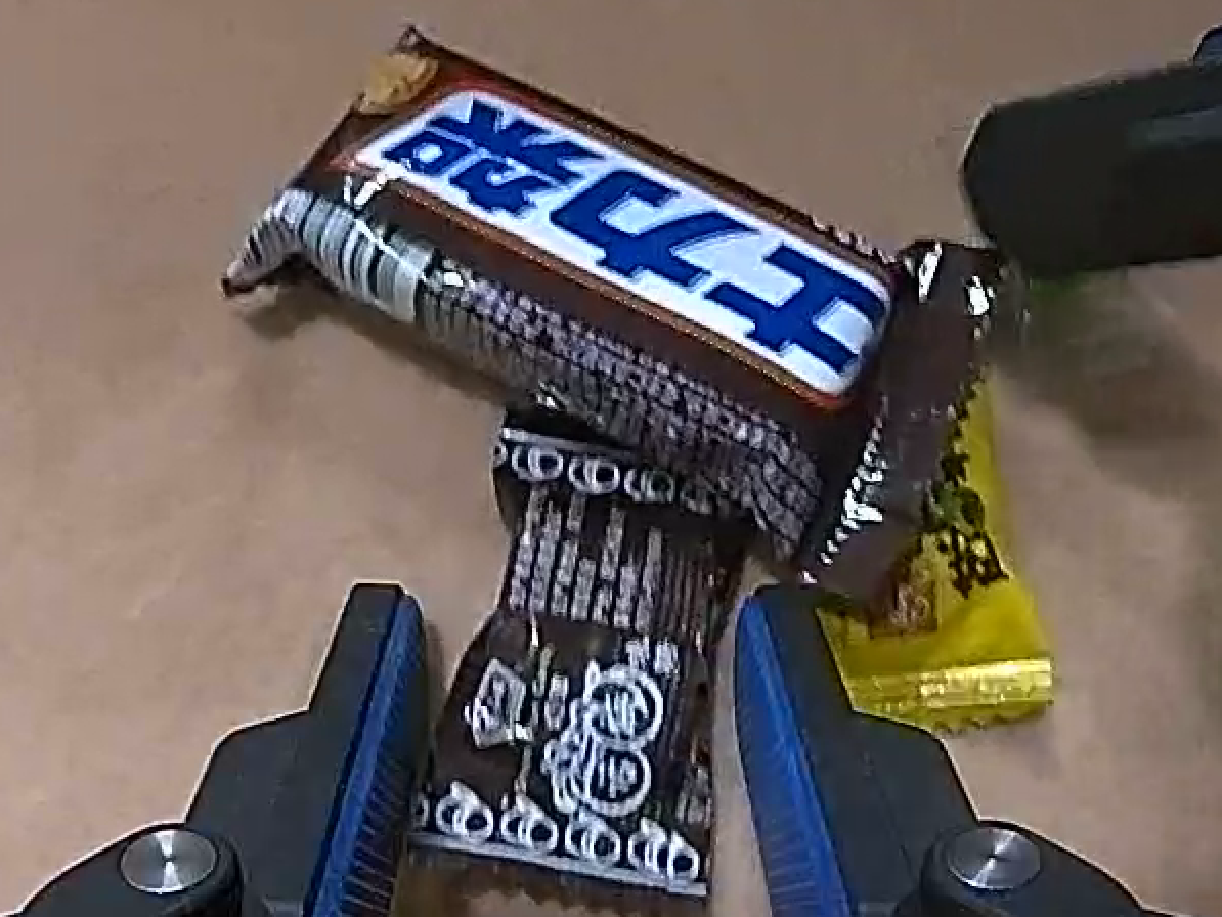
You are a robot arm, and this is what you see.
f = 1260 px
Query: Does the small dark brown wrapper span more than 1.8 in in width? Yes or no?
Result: No.
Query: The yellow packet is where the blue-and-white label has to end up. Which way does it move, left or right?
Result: right
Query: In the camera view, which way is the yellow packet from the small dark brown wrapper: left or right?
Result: right
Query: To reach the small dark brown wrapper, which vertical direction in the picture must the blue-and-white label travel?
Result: down
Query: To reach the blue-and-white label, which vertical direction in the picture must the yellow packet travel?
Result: up
